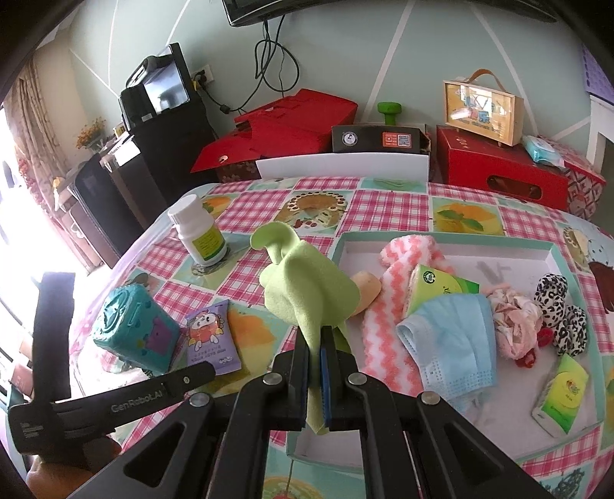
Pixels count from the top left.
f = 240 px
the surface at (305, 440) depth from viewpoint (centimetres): 15
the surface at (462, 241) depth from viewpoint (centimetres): 23
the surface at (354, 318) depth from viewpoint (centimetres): 22
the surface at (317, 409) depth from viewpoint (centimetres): 10
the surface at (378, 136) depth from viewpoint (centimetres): 40
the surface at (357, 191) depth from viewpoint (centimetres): 38
